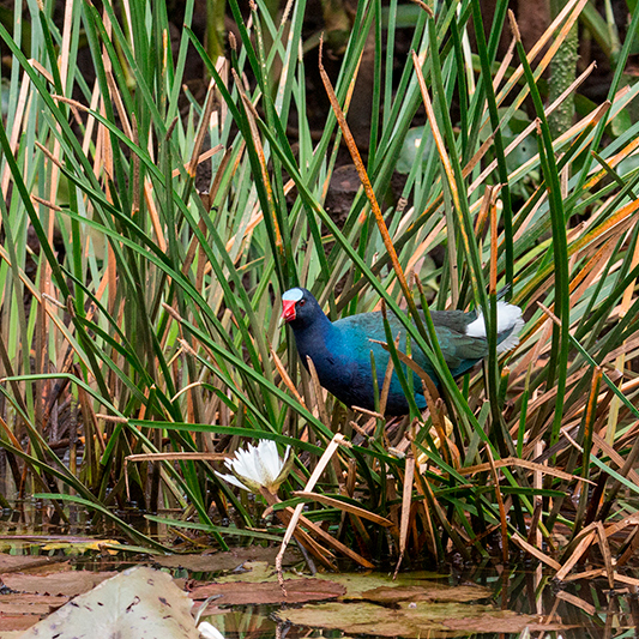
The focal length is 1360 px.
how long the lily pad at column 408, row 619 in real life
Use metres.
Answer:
around 0.295 metres
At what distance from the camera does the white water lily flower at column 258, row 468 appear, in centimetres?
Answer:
around 162.7 centimetres
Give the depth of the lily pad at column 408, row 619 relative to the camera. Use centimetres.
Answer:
around 155.2 centimetres
